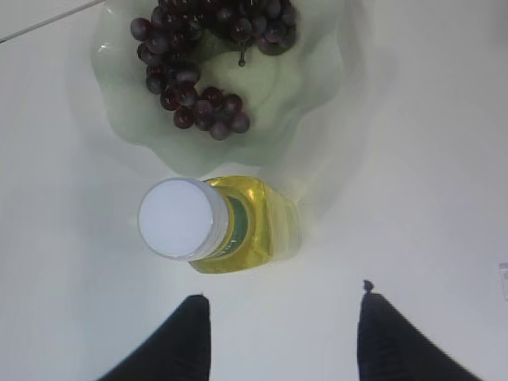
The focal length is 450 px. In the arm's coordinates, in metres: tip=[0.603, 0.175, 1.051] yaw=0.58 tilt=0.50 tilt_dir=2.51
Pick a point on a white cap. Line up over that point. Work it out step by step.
White cap: at (183, 213)
Going straight down, the gripper lands at: (341, 275)
Offset right in the image ≈ -0.064 m
Offset up in the image ≈ 0.038 m
Image right, in the arm's axes = (cos(yaw), sin(yaw)) = (cos(0.58), sin(0.58)) = (0.836, 0.548)
Image up, in the arm's axes = (-sin(yaw), cos(yaw)) = (-0.548, 0.836)
Move = offset right × image right + offset up × image up = -0.064 × (0.836, 0.548) + 0.038 × (-0.548, 0.836) = (-0.074, -0.003) m
New position = tip + move = (0.603, 0.175) + (-0.074, -0.003) = (0.529, 0.172) m
Distance to move = √((-0.074)² + (-0.003)²) = 0.074 m
Lined up already (within 0.02 m)? 0.074 ≥ 0.02, so no
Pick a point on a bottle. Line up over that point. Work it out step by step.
Bottle: at (225, 224)
Going straight down, the gripper lands at: (341, 275)
Offset right in the image ≈ -0.047 m
Offset up in the image ≈ 0.033 m
Image right, in the arm's axes = (cos(yaw), sin(yaw)) = (cos(0.58), sin(0.58)) = (0.836, 0.548)
Image up, in the arm's axes = (-sin(yaw), cos(yaw)) = (-0.548, 0.836)
Move = offset right × image right + offset up × image up = -0.047 × (0.836, 0.548) + 0.033 × (-0.548, 0.836) = (-0.057, 0.002) m
New position = tip + move = (0.603, 0.175) + (-0.057, 0.002) = (0.546, 0.177) m
Distance to move = √((-0.057)² + 0.002²) = 0.057 m
Lined up already (within 0.02 m)? 0.057 ≥ 0.02, so no
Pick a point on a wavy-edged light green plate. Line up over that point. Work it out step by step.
Wavy-edged light green plate: at (281, 87)
Going straight down, the gripper lands at: (341, 275)
Offset right in the image ≈ -0.053 m
Offset up in the image ≈ 0.172 m
Image right, in the arm's axes = (cos(yaw), sin(yaw)) = (cos(0.58), sin(0.58)) = (0.836, 0.548)
Image up, in the arm's axes = (-sin(yaw), cos(yaw)) = (-0.548, 0.836)
Move = offset right × image right + offset up × image up = -0.053 × (0.836, 0.548) + 0.172 × (-0.548, 0.836) = (-0.139, 0.115) m
New position = tip + move = (0.603, 0.175) + (-0.139, 0.115) = (0.464, 0.290) m
Distance to move = √((-0.139)² + 0.115²) = 0.180 m
Lined up already (within 0.02 m)? 0.180 ≥ 0.02, so no
